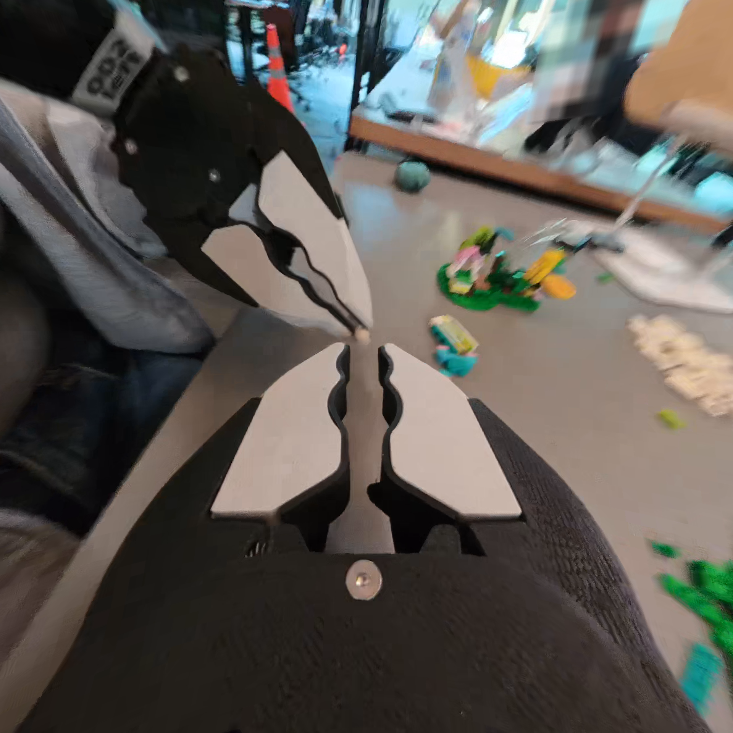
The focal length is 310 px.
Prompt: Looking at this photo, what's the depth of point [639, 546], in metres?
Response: approximately 0.175 metres

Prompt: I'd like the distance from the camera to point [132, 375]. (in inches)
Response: approximately 11.9 inches

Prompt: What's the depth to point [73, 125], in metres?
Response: approximately 0.198 metres

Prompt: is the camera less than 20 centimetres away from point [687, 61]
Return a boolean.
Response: false

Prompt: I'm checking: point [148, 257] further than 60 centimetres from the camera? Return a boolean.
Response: false

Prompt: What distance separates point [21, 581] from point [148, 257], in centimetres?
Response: approximately 24.1 centimetres

